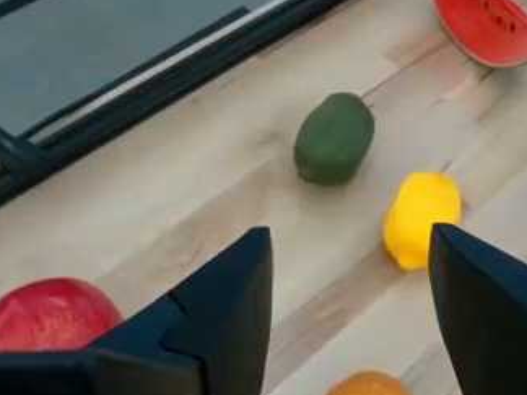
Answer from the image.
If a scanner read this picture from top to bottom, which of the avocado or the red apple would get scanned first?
the avocado
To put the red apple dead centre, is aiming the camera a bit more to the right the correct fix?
no
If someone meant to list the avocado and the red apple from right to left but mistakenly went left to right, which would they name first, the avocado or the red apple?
the red apple
